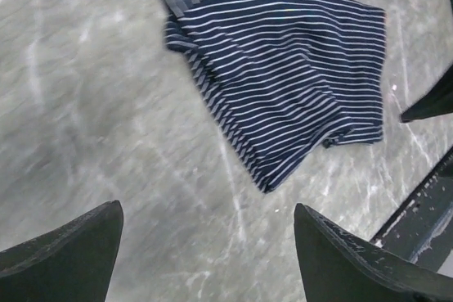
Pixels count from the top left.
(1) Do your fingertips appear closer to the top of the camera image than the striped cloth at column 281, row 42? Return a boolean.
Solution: false
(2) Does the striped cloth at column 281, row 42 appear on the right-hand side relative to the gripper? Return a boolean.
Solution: true
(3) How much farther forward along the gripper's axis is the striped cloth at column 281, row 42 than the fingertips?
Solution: 227 millimetres
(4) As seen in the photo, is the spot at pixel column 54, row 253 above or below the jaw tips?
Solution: below
